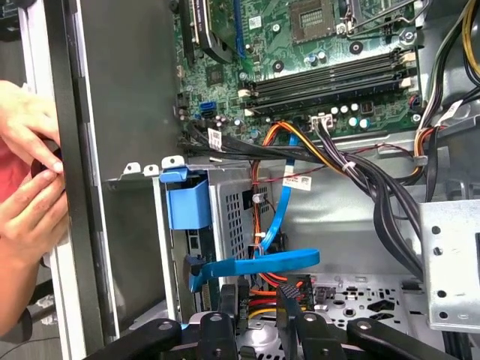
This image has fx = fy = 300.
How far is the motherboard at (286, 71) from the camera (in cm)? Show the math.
True span ~ 24.2 cm
Edges: (177, 71), (416, 71)
Span in pixels = 416 - 177 = 239 px
Distance from the camera = focal length * true span / span in pixels = 300 * 24.2 / 239 = 30.4 cm
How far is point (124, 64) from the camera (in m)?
0.254
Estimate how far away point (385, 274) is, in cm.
29.4
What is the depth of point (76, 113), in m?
0.202
